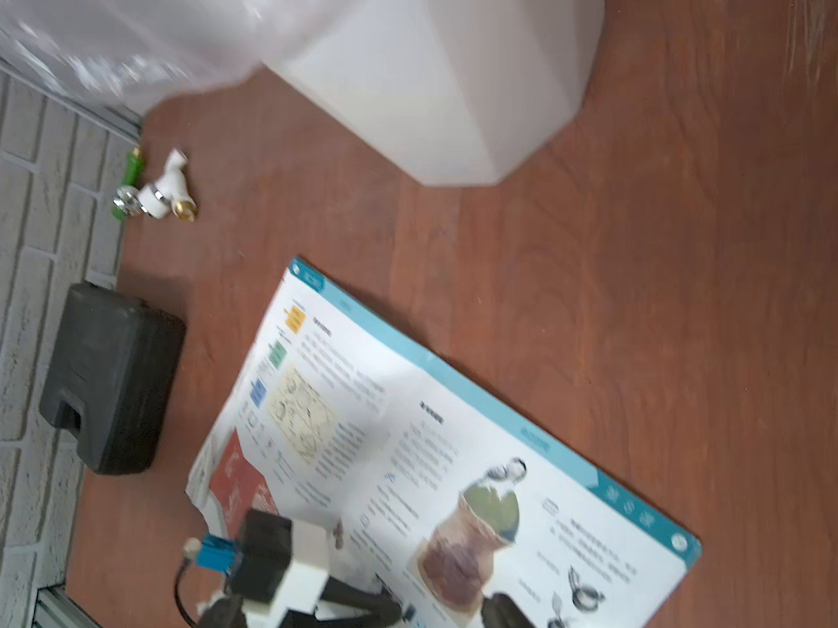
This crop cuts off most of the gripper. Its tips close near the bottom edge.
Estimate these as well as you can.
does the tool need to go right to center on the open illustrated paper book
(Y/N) Y.
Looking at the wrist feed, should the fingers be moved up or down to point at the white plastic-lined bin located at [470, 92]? up
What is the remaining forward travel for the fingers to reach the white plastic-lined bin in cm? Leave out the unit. 19.7
